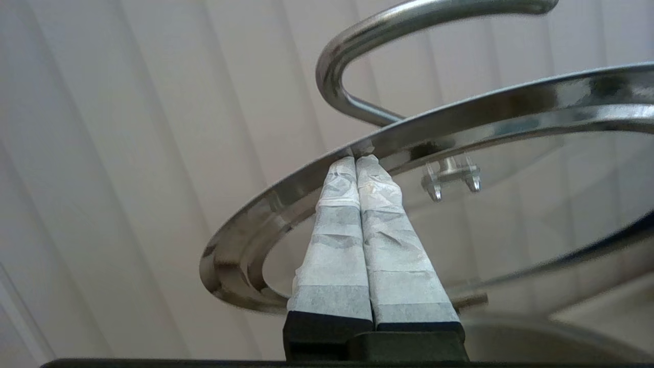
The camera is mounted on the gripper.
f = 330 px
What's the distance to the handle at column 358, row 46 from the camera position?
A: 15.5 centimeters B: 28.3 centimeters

A

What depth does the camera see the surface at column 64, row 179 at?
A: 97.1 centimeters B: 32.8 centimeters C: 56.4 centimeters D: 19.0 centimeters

B

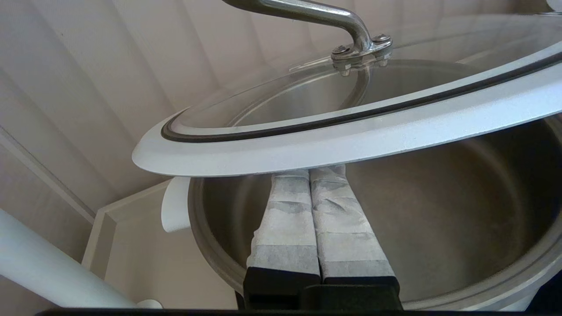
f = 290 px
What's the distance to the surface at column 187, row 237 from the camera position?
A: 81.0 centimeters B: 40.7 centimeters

B

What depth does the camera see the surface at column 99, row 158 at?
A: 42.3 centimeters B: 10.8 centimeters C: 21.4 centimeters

A

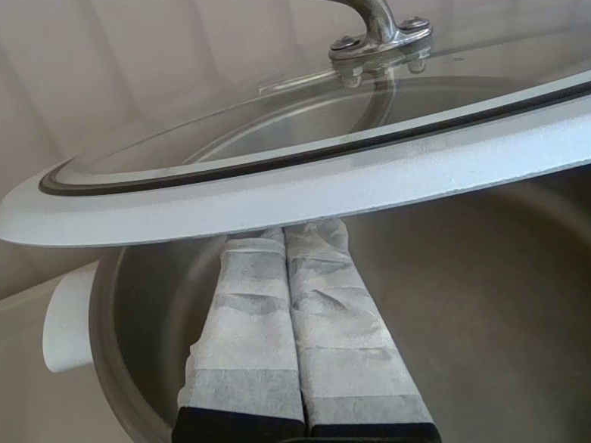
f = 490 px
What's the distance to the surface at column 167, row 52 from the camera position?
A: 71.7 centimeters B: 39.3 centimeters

B

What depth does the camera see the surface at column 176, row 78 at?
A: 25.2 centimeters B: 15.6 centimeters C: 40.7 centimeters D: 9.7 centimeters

C

